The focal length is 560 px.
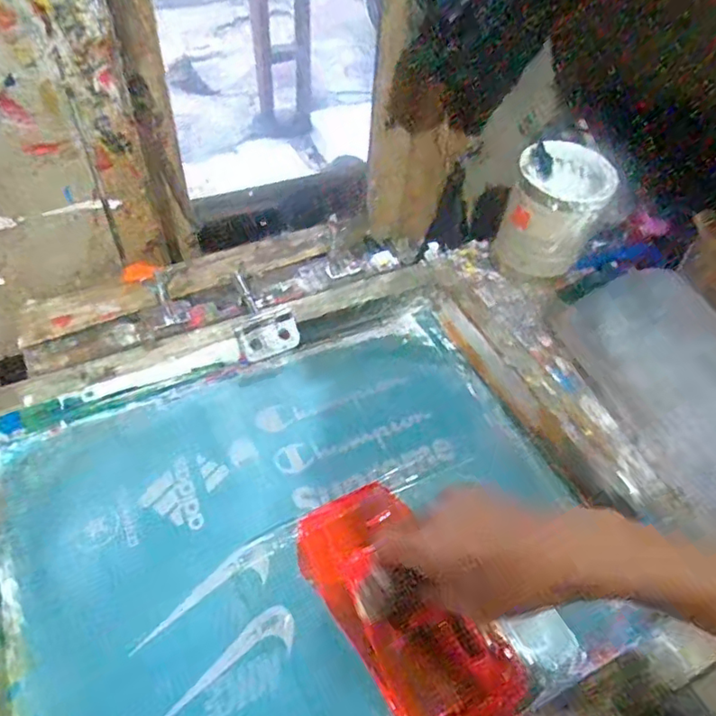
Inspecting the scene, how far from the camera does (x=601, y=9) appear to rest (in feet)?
2.174

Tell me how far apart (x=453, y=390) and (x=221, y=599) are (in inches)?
12.20

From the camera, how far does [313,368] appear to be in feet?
2.006

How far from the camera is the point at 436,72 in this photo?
82.3 centimetres

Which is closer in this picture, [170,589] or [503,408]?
[170,589]

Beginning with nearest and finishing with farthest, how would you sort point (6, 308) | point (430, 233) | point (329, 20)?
point (6, 308) → point (430, 233) → point (329, 20)

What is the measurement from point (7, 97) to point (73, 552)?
41.8 cm

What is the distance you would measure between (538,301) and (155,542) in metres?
0.520

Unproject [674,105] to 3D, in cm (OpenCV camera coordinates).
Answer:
(38.8, -31.0, 68.9)

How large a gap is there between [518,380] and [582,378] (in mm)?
99

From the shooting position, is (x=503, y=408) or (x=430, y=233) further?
(x=430, y=233)

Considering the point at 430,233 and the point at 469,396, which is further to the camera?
the point at 430,233

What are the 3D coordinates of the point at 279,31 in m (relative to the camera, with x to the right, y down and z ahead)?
(-0.314, -1.315, 2.260)

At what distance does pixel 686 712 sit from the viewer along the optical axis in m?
0.438

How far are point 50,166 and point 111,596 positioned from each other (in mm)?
430

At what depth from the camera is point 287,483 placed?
0.525 meters

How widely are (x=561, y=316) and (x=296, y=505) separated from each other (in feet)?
1.295

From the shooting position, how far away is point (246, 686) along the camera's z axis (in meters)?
0.419

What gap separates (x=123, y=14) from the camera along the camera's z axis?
596 millimetres

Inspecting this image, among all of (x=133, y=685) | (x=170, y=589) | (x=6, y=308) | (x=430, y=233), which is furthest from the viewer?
(x=430, y=233)

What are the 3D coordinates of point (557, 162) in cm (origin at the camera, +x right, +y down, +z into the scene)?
(24.8, -24.2, 69.7)

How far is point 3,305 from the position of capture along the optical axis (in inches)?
26.17

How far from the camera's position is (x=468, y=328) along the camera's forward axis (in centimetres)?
63.2
